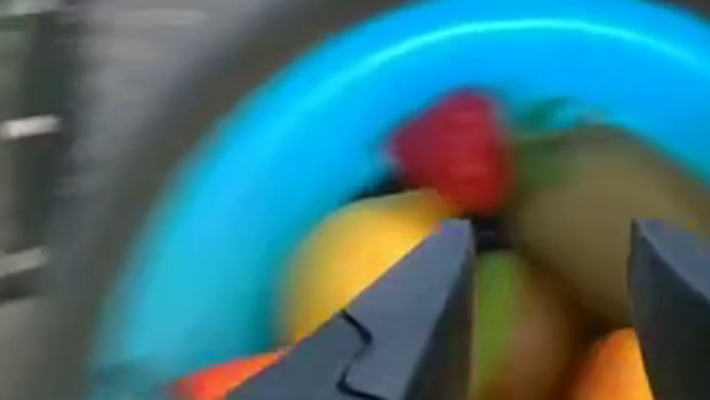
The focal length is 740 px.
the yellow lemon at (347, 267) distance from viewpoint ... 7 inches.
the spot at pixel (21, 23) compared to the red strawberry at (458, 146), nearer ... The red strawberry at (458, 146).
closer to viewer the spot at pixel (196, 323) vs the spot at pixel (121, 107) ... The spot at pixel (196, 323).
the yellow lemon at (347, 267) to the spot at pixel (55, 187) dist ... 4 inches.
